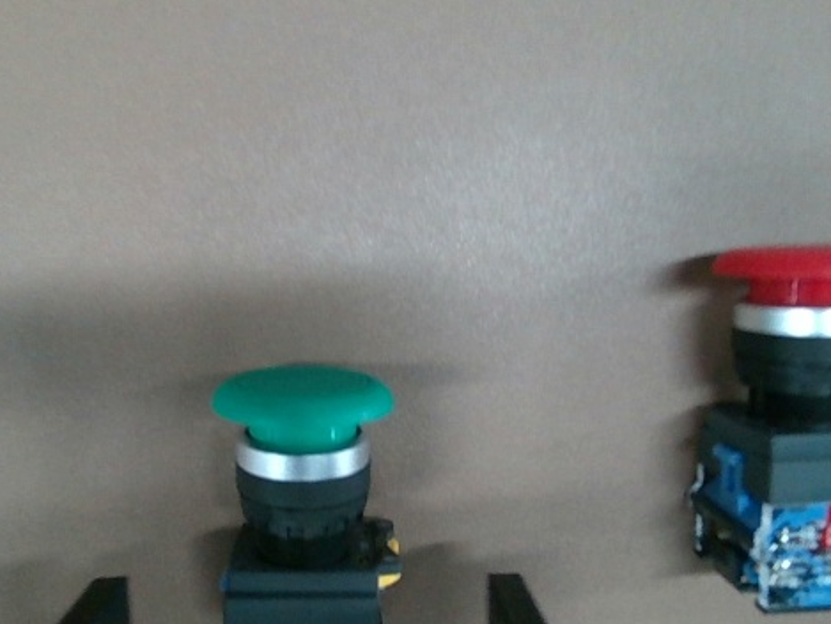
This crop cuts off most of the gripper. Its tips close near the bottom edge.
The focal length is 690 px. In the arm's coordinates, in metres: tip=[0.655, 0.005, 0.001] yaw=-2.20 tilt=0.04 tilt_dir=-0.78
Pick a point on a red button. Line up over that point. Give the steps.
Red button: at (787, 275)
Going straight down, the gripper lands at: (307, 594)
Offset right in the picture ≈ 0.100 m
Offset up in the picture ≈ 0.074 m
Picture right, in the arm's axes = (cos(yaw), sin(yaw)) = (cos(-2.20), sin(-2.20)) = (-0.589, -0.808)
Picture up, in the arm's axes = (-sin(yaw), cos(yaw)) = (0.808, -0.589)
Move = offset right * picture right + offset up * picture up = 0.100 * (-0.589, -0.808) + 0.074 * (0.808, -0.589) = (0.001, -0.124) m
Target = tip + move = (0.655, 0.005) + (0.001, -0.124) = (0.656, -0.119) m
Distance to move = sqrt(0.001^2 + (-0.124)^2) = 0.124 m
Lined up before moving (within 0.02 m)? 0.124 >= 0.02, so no
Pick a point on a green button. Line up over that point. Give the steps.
Green button: at (296, 408)
Going straight down, the gripper lands at: (307, 594)
Offset right in the picture ≈ 0.000 m
Offset up in the picture ≈ 0.048 m
Picture right, in the arm's axes = (cos(yaw), sin(yaw)) = (cos(-2.20), sin(-2.20)) = (-0.589, -0.808)
Picture up, in the arm's axes = (-sin(yaw), cos(yaw)) = (0.808, -0.589)
Move = offset right * picture right + offset up * picture up = 0.000 * (-0.589, -0.808) + 0.048 * (0.808, -0.589) = (0.039, -0.028) m
Target = tip + move = (0.655, 0.005) + (0.039, -0.028) = (0.694, -0.023) m
Distance to move = sqrt(0.039^2 + (-0.028)^2) = 0.048 m
Lined up before moving (within 0.02 m)? 0.048 >= 0.02, so no
